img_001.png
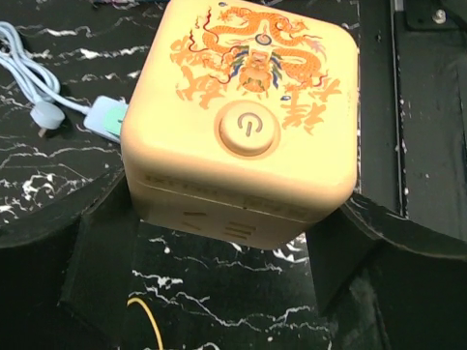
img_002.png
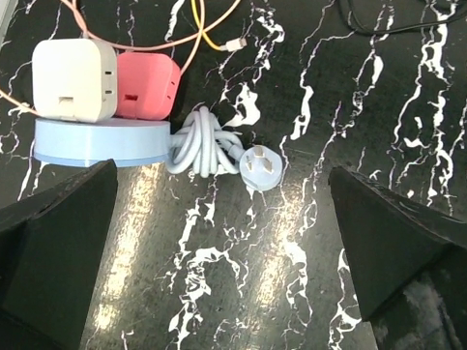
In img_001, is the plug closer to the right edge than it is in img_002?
no
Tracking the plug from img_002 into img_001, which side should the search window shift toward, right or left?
left
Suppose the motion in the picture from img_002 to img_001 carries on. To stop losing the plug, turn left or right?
left
